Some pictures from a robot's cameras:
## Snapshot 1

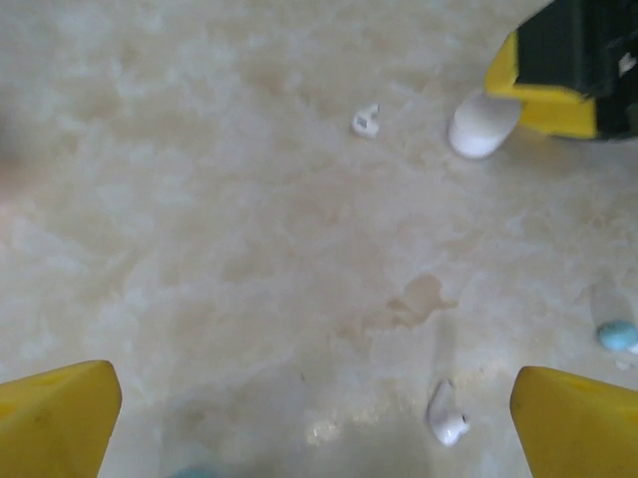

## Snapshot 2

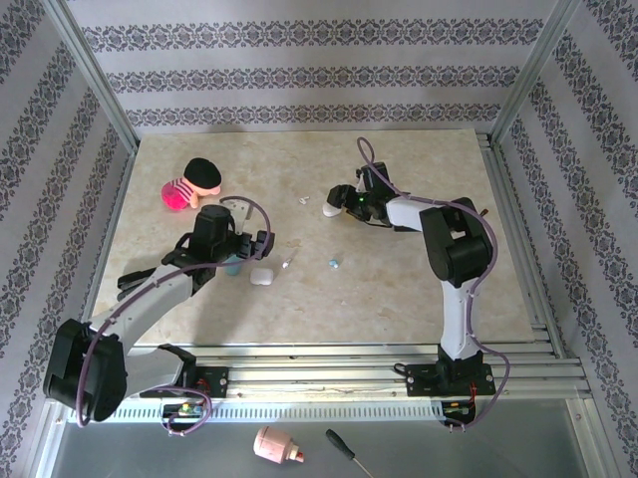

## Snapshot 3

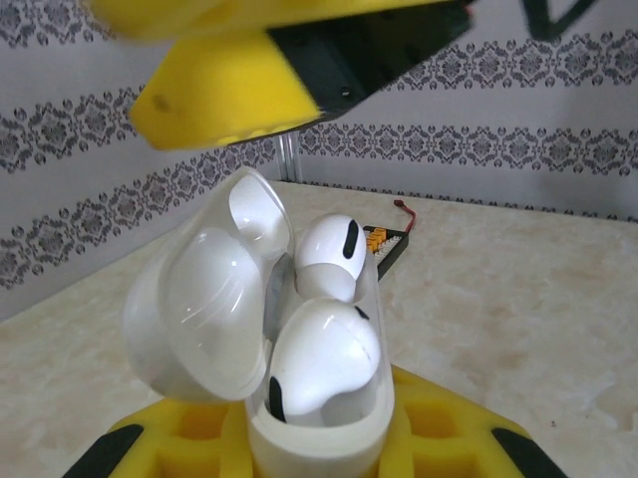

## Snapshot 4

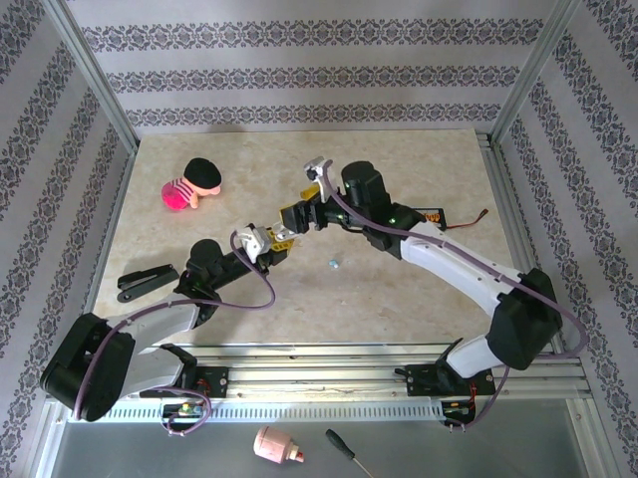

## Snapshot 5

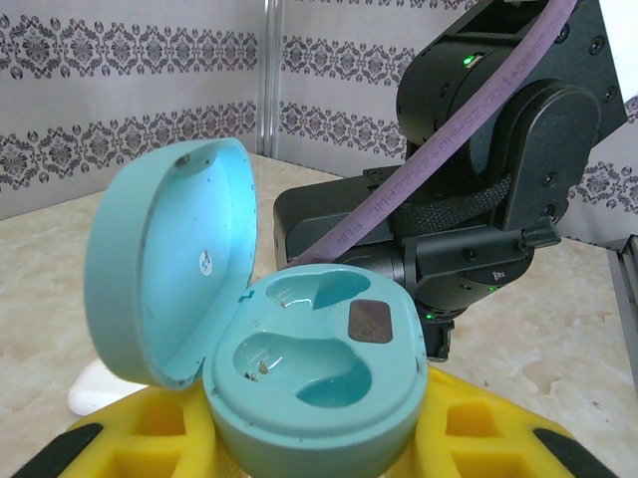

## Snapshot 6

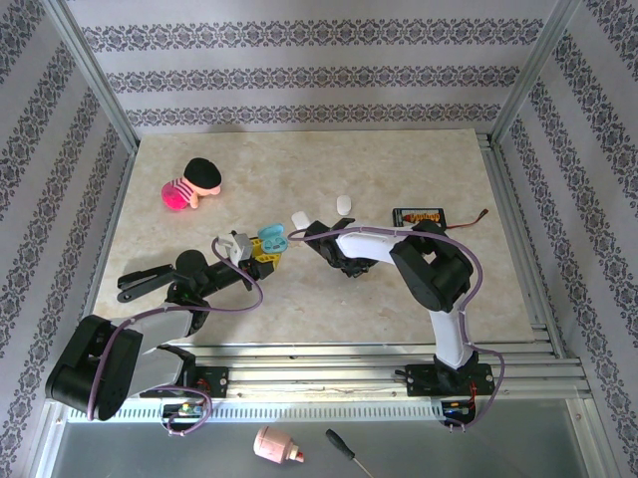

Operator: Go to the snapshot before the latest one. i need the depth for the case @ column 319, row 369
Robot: about 7.3 cm
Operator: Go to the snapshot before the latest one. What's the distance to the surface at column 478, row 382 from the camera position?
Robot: about 32.7 cm
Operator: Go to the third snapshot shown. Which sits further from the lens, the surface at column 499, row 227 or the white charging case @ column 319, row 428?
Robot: the surface at column 499, row 227
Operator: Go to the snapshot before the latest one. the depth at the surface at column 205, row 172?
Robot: about 8.5 cm
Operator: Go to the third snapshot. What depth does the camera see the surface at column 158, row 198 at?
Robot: about 65.7 cm
